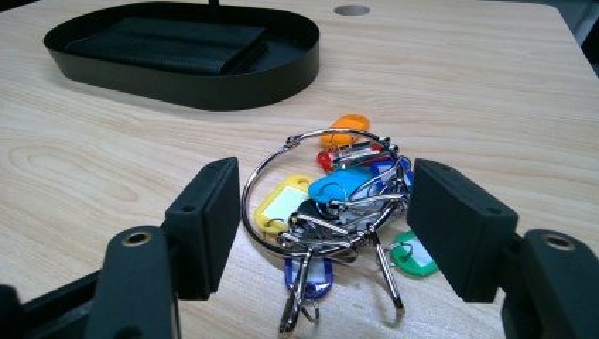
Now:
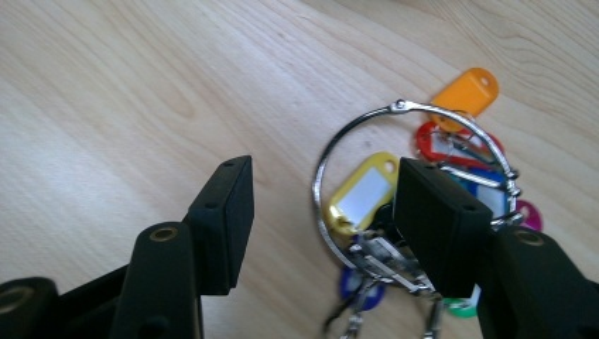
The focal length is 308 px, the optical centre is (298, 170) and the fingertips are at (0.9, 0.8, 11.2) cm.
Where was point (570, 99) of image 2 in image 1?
[426, 112]
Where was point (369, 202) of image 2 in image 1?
[291, 206]
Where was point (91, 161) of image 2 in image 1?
[46, 252]
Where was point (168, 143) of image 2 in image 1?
[116, 221]
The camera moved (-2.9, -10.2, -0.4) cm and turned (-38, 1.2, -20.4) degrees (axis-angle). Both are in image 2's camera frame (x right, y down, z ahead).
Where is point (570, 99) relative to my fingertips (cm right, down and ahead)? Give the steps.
Same point in image 1: (426, 112)
Lens distortion: small
Without the rotation = (426, 112) rotated by (38, -1.2, 20.4) degrees = (528, -87)
Parallax in y = -87 - 99 = -186 px
Pixels from centre = -87 - 170 = -257 px
Depth = (focal length * move down - pixels from centre * move ahead) / parallax = (308 * (-10.2) - (-257) * (-0.4)) / (-186) = (-3141.6 - 102.8) / (-186) = -3244.4 / (-186) = 17.4 cm
Right of the camera = (x - centre x) * depth / focal length = (570 - 298) * 17.4 / 308 = 15.4 cm
Down from the camera = (y - centre y) * depth / focal length = (99 - 170) * 17.4 / 308 = -4.0 cm
From the fingertips = (right, down, depth) - fingertips = (15.4, -4.0, 17.4) - (0.9, 0.8, 11.2) = (14.5, -4.8, 6.2) cm
Would closing now pinch that exact spot? no
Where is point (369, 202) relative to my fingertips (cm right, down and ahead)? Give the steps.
Same point in image 1: (291, 206)
Lens distortion: small
Without the rotation = (291, 206) rotated by (38, -1.2, 20.4) degrees = (310, -20)
Parallax in y = -20 - 202 = -222 px
Pixels from centre = -20 - 170 = -190 px
Depth = (focal length * move down - pixels from centre * move ahead) / parallax = (308 * (-10.2) - (-190) * (-0.4)) / (-222) = (-3141.6 - 76) / (-222) = -3217.6 / (-222) = 14.5 cm
Right of the camera = (x - centre x) * depth / focal length = (369 - 298) * 14.5 / 308 = 3.3 cm
Down from the camera = (y - centre y) * depth / focal length = (202 - 170) * 14.5 / 308 = 1.5 cm
From the fingertips = (right, down, depth) - fingertips = (3.3, 1.5, 14.5) - (0.9, 0.8, 11.2) = (2.4, 0.7, 3.3) cm
Would closing now pinch that exact spot? no
